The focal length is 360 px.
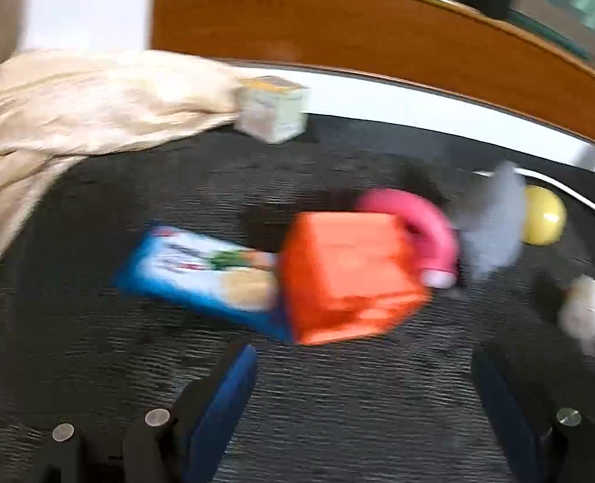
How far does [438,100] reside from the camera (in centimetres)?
38.6

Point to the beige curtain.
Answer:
(86, 114)

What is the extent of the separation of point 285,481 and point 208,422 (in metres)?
0.097

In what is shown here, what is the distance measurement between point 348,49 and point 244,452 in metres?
0.360

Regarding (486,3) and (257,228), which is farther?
(486,3)

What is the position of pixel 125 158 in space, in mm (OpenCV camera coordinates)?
(-153, -72, 283)

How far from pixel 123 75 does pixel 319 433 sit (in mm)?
312

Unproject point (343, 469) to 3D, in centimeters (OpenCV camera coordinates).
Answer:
(1.8, 11.2, 14.9)

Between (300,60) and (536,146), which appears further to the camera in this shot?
(536,146)

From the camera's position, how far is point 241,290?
0.190 metres

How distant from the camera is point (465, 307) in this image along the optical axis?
0.227 metres

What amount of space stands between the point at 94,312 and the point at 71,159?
0.486ft

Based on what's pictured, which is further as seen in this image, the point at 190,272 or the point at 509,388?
the point at 190,272

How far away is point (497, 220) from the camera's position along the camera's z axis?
0.685 ft

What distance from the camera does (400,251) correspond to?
0.182m

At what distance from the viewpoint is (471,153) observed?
0.392m

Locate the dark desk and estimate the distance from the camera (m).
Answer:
(358, 479), 0.146 m

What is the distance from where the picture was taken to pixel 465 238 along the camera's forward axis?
0.196 m

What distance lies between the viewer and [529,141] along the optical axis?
0.431 metres
